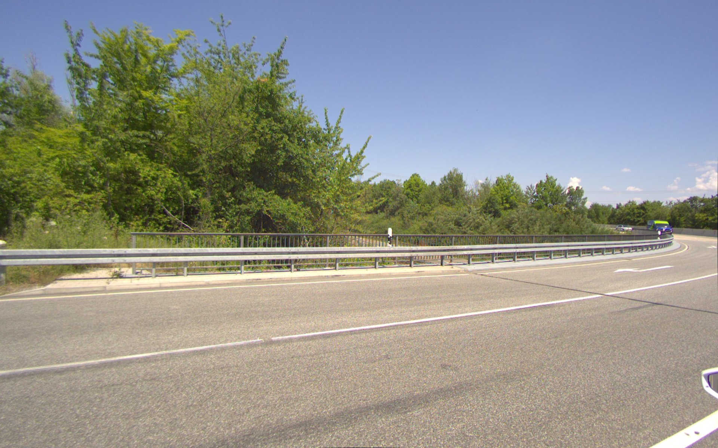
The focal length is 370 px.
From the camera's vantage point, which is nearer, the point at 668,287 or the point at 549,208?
the point at 668,287

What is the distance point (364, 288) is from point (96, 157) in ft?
35.8

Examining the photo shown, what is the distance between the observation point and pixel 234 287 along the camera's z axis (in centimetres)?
794

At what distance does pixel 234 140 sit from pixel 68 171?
5813mm

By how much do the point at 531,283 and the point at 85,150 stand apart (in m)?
16.6

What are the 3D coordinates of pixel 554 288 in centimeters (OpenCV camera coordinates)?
(468, 145, 893)

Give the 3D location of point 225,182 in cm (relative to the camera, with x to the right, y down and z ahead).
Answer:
(-560, -177, 1517)

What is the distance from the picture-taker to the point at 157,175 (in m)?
14.1

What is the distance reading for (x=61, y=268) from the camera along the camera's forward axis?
330 inches

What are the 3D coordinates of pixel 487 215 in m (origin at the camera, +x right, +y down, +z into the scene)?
(26.22, -2.12, 76.77)

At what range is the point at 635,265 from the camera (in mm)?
14842

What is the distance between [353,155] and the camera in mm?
19679

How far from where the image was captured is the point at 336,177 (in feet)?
62.8

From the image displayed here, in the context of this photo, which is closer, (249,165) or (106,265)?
(106,265)

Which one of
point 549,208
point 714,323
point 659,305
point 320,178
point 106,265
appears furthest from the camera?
point 549,208

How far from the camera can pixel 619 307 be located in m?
7.17

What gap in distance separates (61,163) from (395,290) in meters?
12.8

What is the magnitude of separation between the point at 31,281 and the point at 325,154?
14.1 m

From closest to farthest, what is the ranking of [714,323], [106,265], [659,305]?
[714,323] → [659,305] → [106,265]

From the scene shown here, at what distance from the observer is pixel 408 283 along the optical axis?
9023 mm

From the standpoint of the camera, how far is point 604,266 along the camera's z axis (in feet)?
46.0

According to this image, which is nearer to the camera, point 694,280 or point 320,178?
point 694,280

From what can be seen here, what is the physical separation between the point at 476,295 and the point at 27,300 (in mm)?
8465
